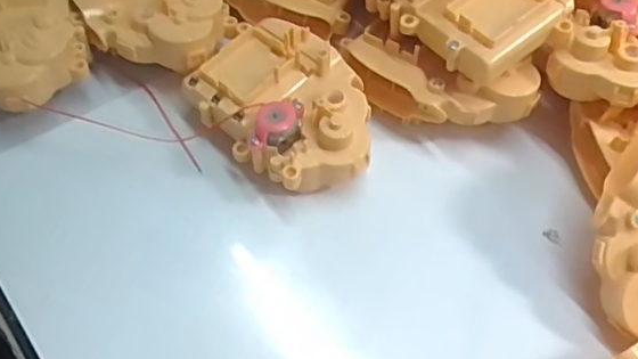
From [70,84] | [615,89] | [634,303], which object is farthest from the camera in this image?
[70,84]

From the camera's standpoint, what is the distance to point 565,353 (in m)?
0.28

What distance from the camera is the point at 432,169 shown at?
1.094 ft

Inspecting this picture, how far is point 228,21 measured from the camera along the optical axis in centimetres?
34.8

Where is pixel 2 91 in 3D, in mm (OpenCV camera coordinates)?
(-152, -42, 305)

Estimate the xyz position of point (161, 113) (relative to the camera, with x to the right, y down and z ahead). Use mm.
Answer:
(-84, -35, 338)

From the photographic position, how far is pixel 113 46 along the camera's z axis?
1.085 ft

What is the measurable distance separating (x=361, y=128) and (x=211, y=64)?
0.278ft

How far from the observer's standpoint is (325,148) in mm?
304

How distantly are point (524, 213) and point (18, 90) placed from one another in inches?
10.08

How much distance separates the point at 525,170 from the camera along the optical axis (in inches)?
13.18

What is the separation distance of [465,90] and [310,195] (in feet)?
0.31

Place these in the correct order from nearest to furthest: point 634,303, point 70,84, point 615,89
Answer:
point 634,303
point 615,89
point 70,84

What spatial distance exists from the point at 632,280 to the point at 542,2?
0.14m

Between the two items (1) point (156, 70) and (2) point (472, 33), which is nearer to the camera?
(2) point (472, 33)

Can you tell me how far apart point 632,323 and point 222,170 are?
20.2 cm

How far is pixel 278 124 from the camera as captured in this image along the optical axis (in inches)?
11.61

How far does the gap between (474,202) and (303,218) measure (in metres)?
0.09

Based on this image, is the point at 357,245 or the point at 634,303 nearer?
the point at 634,303

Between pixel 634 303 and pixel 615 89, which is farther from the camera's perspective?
pixel 615 89

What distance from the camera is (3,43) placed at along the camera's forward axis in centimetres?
30.7

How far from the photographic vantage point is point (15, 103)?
307mm

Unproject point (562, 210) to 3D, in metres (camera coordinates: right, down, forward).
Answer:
(0.123, 0.016, 0.322)
